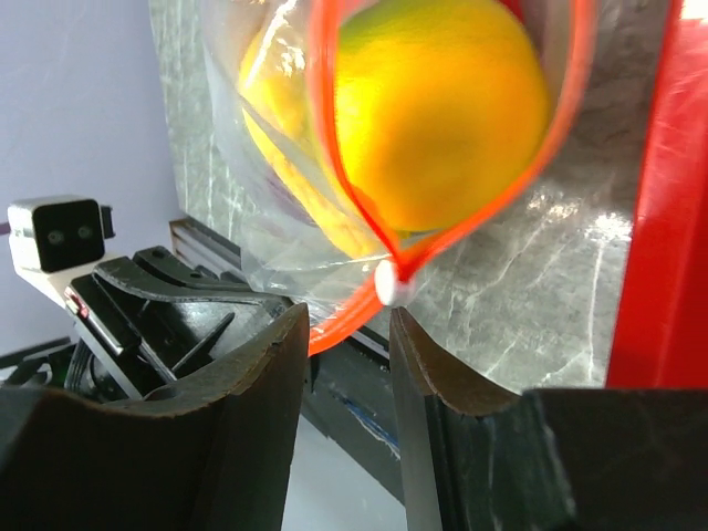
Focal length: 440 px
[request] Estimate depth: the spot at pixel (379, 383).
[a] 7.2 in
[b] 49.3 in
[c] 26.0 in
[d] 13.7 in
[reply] [d] 13.7 in
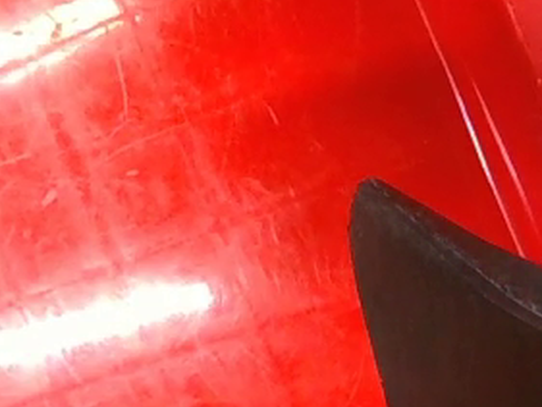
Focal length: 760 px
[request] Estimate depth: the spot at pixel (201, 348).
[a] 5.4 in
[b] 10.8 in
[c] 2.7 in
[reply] [b] 10.8 in
